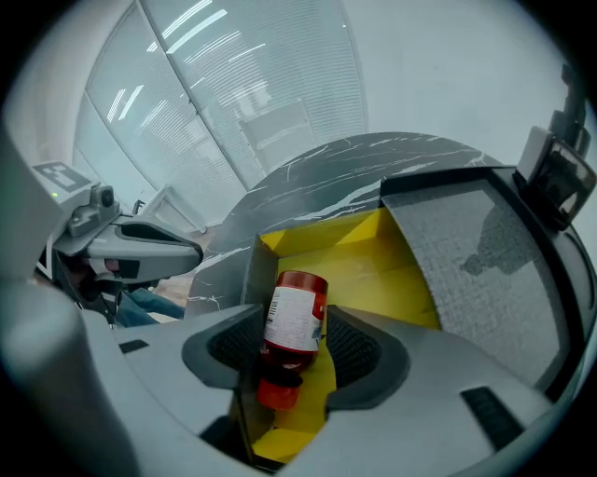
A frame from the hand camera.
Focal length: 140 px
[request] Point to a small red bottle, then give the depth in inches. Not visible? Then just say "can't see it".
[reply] (293,320), 3.6 inches
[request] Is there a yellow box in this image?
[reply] yep
